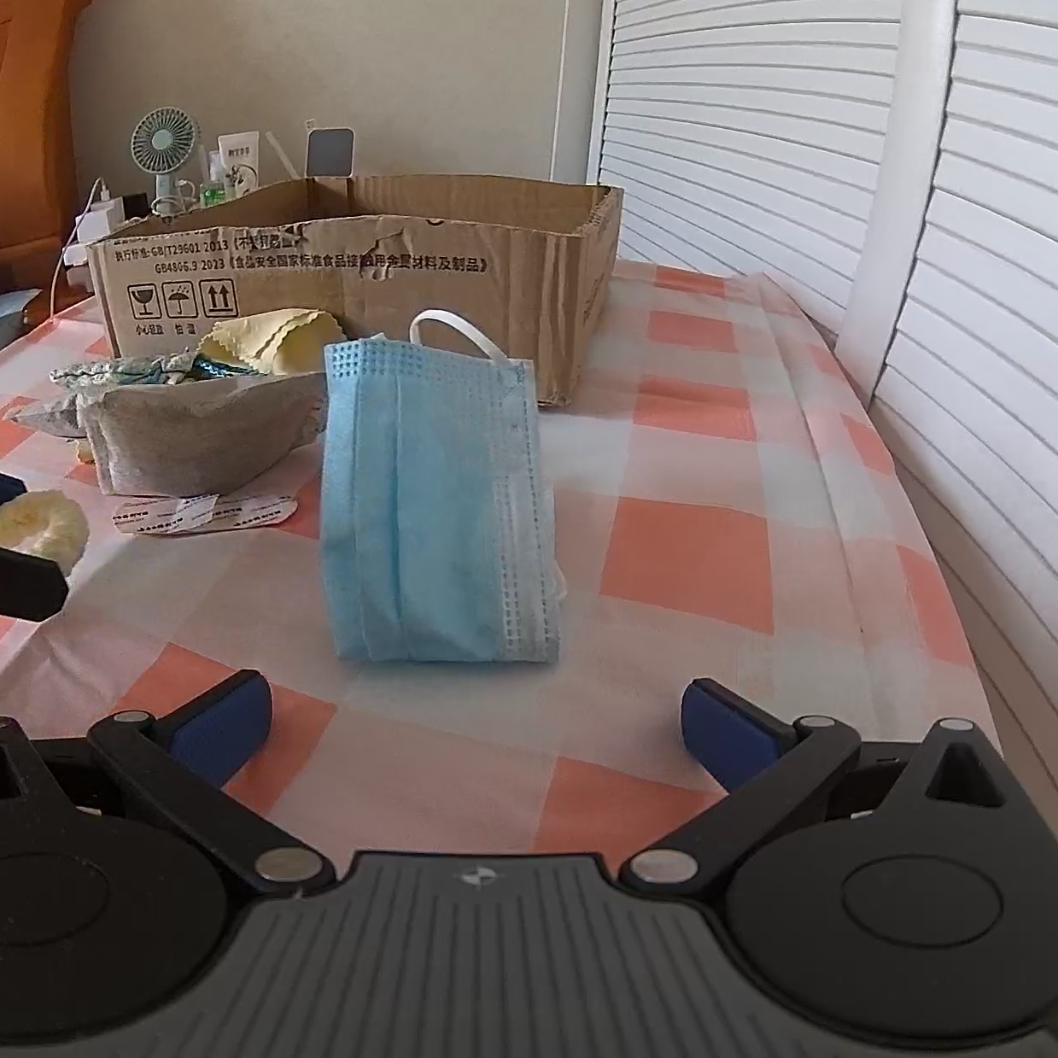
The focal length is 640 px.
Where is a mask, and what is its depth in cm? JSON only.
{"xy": [435, 512], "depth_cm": 16.1}
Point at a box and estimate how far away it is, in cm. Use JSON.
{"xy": [373, 250], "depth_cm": 23.9}
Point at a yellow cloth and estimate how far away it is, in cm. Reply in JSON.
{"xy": [278, 342], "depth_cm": 24.7}
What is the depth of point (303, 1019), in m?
0.04
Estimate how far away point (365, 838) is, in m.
0.12
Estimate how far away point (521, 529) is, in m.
0.17
